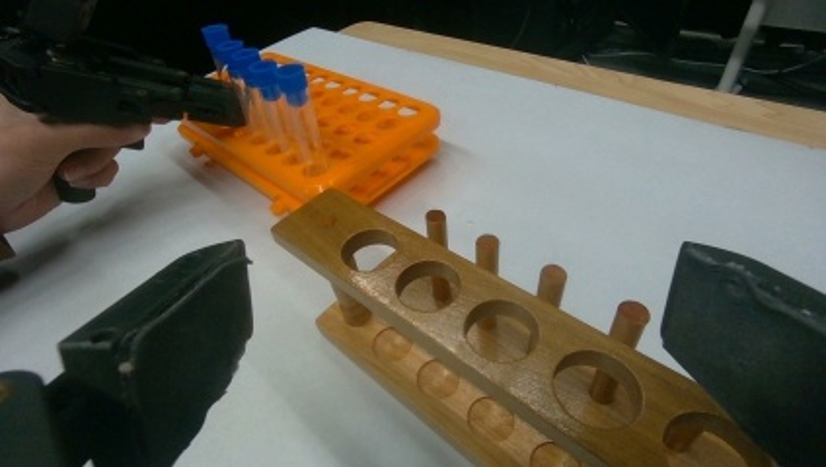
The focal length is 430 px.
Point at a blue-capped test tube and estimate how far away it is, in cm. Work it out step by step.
Position in the image: (304, 133)
Edge pixels: (289, 65), (315, 173)
Span in the image = sqrt((315 - 289)^2 + (173 - 65)^2) = 111 px
Actual span: about 6.5 cm
Depth = focal length * actual span / span in the image = 430 * 6.5 / 111 = 25.2 cm
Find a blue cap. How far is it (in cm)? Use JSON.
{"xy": [293, 82], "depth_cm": 22.6}
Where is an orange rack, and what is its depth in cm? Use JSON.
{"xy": [376, 123], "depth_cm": 30.9}
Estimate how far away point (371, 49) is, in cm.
54.0
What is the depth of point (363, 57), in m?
0.523
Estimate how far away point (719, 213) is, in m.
0.270
